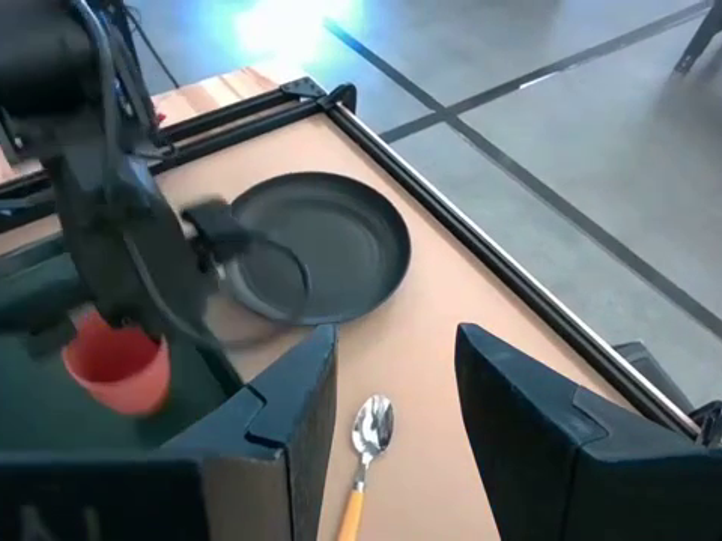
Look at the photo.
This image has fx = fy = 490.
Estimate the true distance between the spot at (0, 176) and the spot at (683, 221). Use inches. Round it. 91
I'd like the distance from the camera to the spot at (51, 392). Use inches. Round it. 21
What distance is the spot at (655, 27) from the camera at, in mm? 3049
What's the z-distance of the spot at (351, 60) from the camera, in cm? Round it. 261
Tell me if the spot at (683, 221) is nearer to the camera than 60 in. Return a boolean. false
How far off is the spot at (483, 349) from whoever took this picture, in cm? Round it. 9
